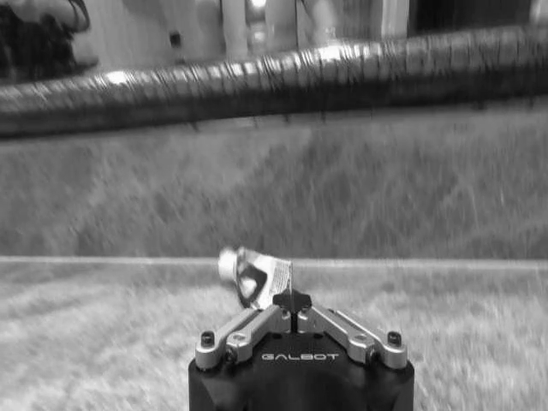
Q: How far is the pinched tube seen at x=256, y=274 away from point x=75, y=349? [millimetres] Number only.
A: 172
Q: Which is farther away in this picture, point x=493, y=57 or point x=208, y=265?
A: point x=208, y=265
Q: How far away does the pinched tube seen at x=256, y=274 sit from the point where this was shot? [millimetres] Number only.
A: 284
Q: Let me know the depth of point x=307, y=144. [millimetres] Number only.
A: 307
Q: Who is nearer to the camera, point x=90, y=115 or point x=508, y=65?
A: point x=508, y=65
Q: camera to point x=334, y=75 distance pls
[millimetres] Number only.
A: 275
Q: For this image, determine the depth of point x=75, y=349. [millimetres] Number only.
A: 252
